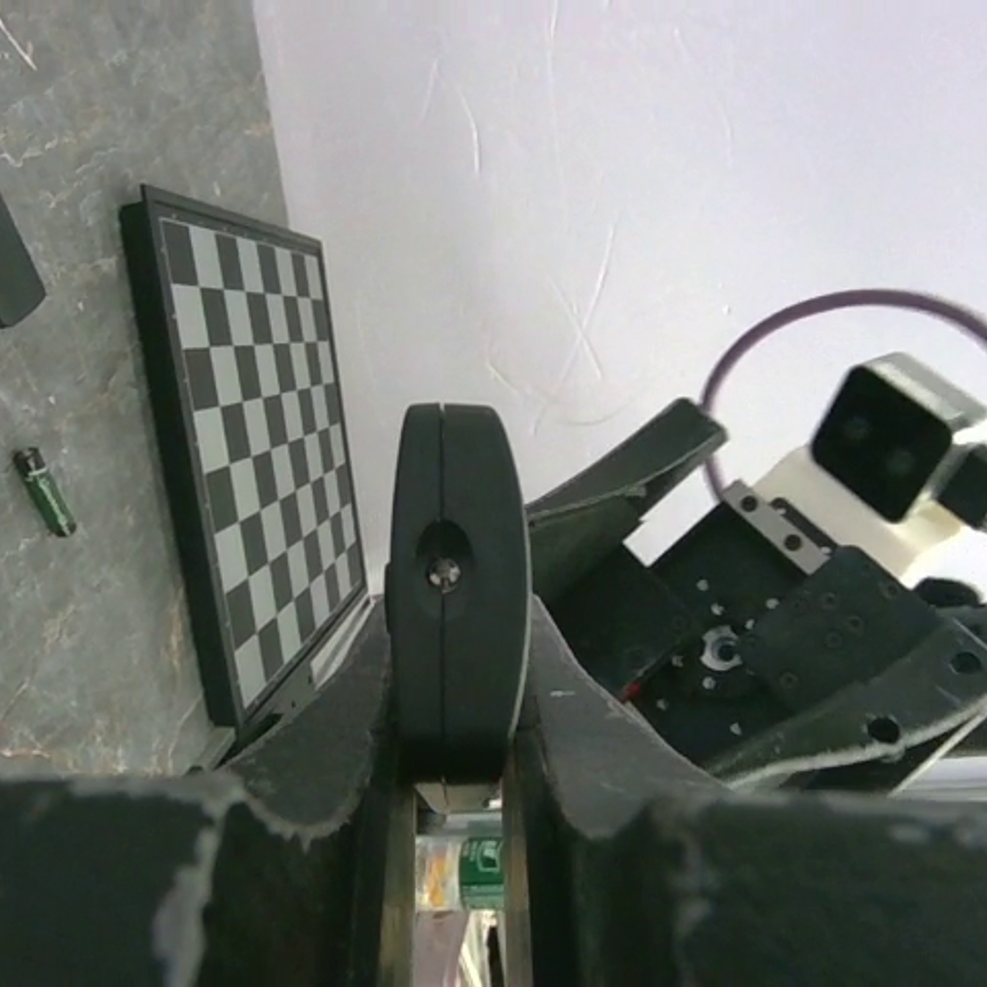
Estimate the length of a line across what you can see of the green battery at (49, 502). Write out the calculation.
Physical span ≈ 4.2 cm
Edges: (23, 450), (66, 535)
Span in the image = √((66 - 23)² + (535 - 450)²) = 95 px
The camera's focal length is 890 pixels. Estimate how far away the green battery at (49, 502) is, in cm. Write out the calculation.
Depth = focal length · physical span / span in the image = 890 · 4.2 / 95 = 39.3 cm
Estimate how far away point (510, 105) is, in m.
0.750
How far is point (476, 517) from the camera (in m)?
0.086
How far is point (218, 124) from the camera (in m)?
0.622
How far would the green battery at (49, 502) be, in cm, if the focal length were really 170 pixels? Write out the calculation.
Depth = focal length · physical span / span in the image = 170 · 4.2 / 95 = 7.5 cm
